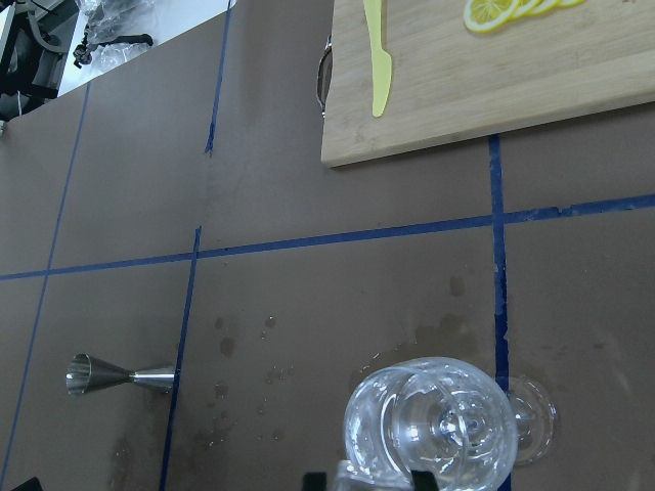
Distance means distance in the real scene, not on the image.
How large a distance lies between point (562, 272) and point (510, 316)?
2.13 inches

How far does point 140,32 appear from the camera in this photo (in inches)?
43.04

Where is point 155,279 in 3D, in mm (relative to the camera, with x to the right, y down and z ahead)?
(-249, 51, 678)

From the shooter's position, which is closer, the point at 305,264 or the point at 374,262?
the point at 374,262

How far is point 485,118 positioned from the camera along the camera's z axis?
1.420 feet

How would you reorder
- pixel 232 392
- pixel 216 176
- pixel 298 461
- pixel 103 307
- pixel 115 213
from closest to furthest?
pixel 298 461 < pixel 232 392 < pixel 216 176 < pixel 103 307 < pixel 115 213

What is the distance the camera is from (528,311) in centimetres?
38.6

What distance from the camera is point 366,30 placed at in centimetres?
54.2

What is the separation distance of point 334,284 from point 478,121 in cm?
21.5

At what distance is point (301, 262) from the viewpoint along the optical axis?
1.751 ft

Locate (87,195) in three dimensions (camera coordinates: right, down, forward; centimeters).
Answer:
(-43.4, -8.7, 85.2)

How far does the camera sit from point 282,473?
0.478 meters

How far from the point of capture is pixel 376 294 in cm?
46.9

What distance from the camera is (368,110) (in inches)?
20.14

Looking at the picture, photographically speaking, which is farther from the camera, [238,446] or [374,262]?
[238,446]

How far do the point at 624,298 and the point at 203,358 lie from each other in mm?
452

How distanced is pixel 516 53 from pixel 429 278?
0.221m

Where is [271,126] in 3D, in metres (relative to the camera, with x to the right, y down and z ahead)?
(-0.075, -0.154, 0.619)

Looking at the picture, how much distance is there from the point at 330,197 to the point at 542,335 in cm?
26.2

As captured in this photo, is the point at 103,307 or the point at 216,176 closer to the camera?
the point at 216,176

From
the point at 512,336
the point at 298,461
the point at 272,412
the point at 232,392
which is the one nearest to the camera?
the point at 512,336

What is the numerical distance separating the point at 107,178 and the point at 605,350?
0.781 m

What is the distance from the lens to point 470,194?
1.441ft
